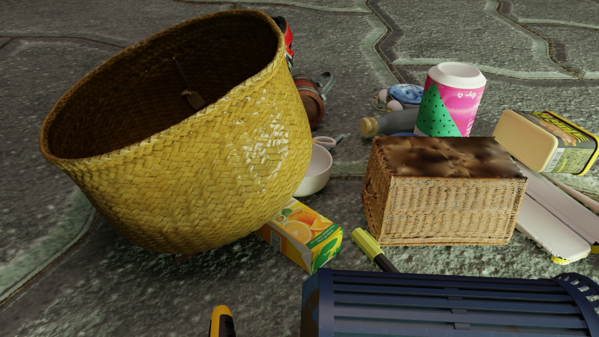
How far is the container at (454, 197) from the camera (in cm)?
59.3
